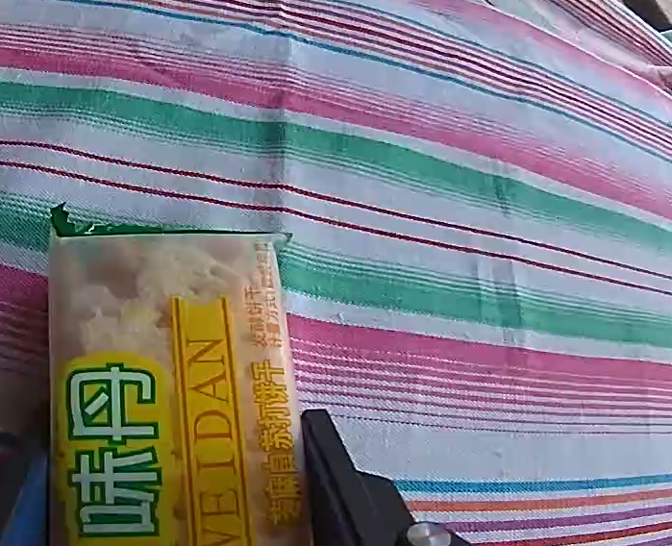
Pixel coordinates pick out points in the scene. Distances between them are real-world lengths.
The distance from the spot at 475,518 to the spot at 496,297 is 6.5 centimeters.
The 3D distance between the spot at 542,497 and the spot at 584,70 comes to 22.2 centimeters.
Depth comparison of the spot at 636,80 and the spot at 475,518: the farther is the spot at 636,80.
Out of the spot at 496,297 and the spot at 542,497, the one further from the camera is the spot at 496,297.
